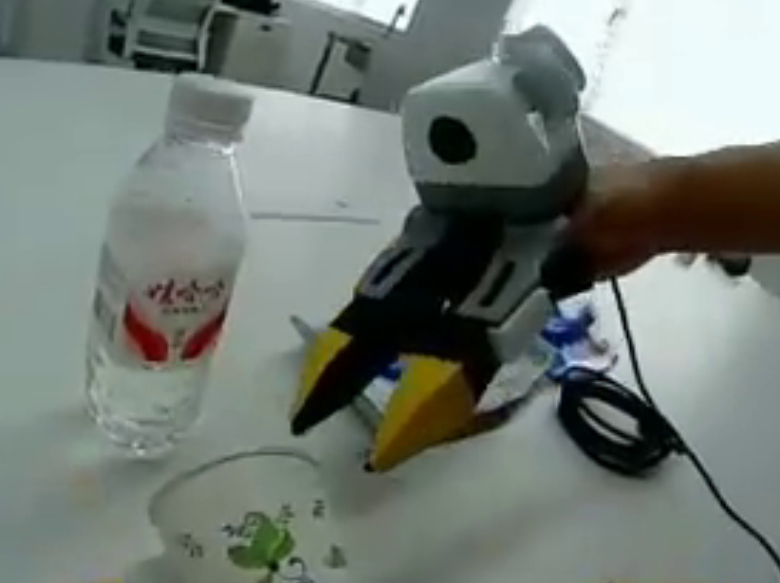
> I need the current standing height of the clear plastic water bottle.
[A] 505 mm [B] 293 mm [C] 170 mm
C
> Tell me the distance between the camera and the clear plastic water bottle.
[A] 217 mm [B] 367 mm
A
